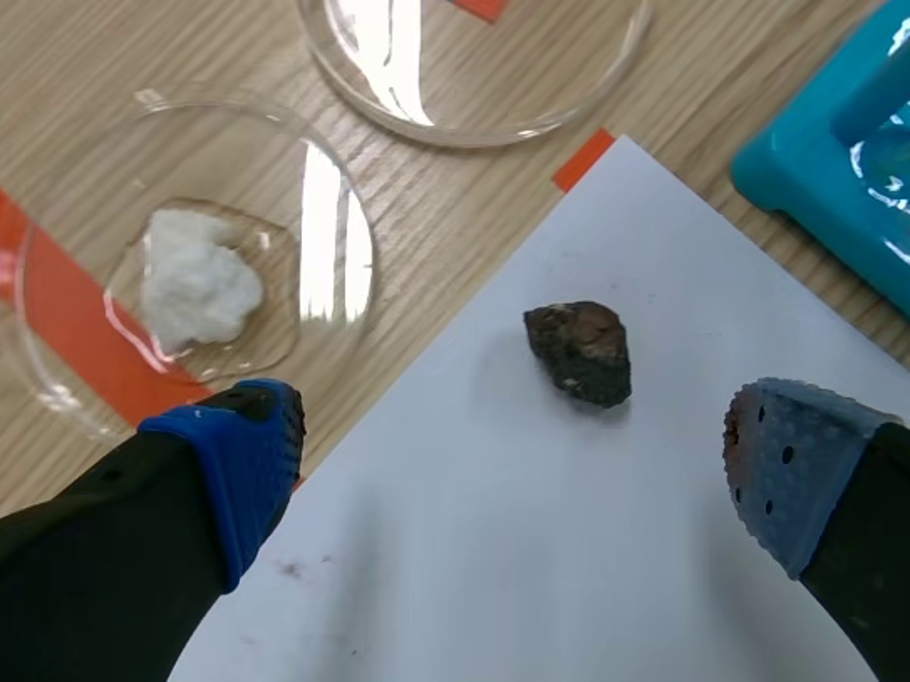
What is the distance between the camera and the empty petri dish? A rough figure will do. 7 in
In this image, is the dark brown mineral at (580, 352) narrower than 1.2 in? yes
